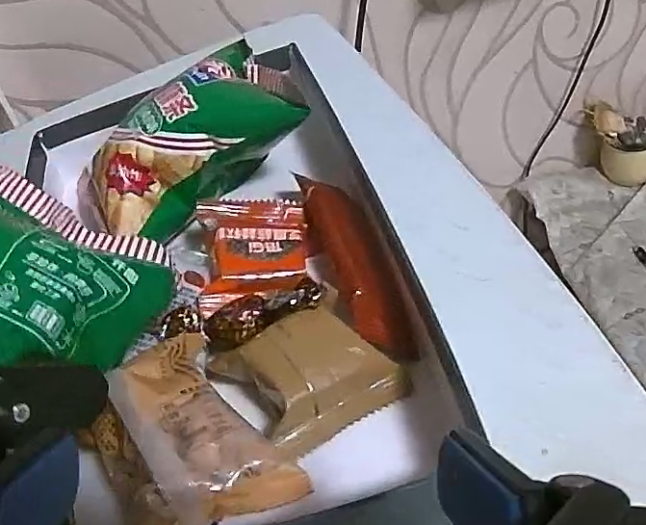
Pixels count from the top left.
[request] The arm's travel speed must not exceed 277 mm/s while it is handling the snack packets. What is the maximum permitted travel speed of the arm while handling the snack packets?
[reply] The maximum permitted travel speed is 277 mm/s.
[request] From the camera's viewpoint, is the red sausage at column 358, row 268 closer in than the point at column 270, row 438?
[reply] No
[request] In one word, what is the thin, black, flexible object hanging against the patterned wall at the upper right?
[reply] Cable
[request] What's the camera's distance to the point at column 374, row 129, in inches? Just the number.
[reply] 16.0
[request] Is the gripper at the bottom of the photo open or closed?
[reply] The gripper is open.
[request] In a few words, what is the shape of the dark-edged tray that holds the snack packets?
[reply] Rectangular and shallow
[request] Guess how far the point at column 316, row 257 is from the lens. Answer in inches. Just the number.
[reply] 12.5
